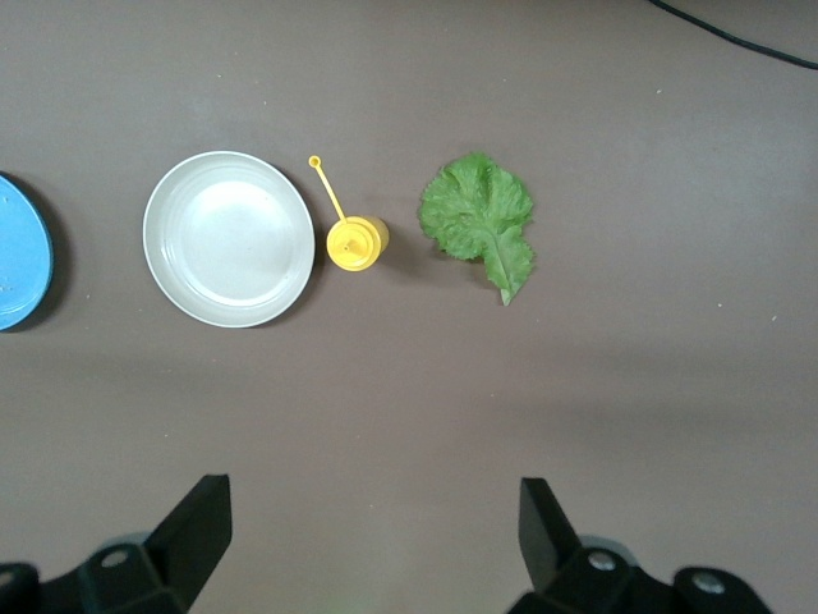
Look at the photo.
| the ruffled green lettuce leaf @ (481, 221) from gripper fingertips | 42.6 centimetres. |
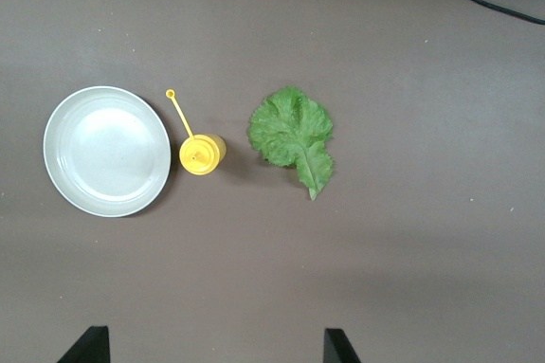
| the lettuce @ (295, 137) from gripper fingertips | 42.7 centimetres. |
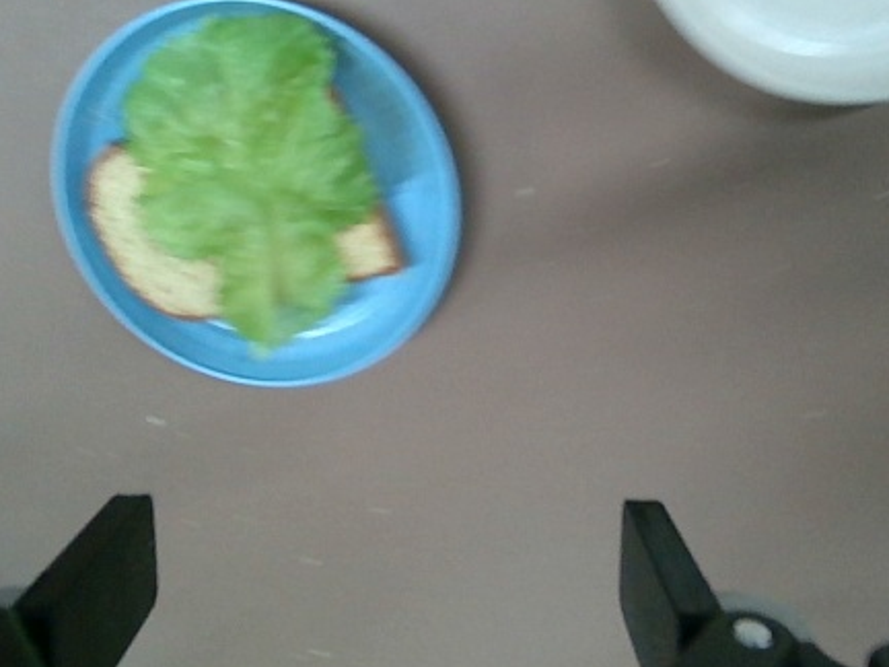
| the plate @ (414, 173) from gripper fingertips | 23.0 centimetres. |
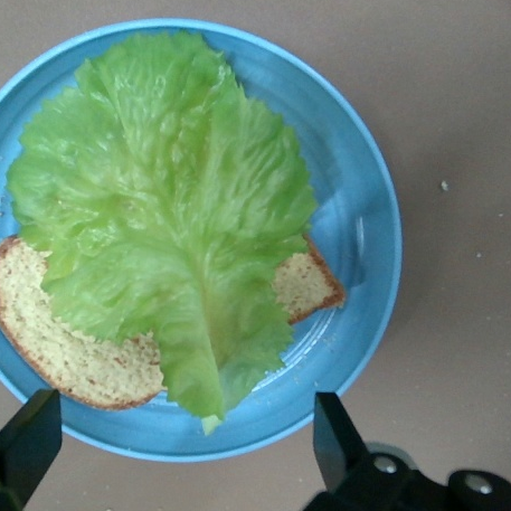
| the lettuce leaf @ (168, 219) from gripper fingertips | 7.0 centimetres. |
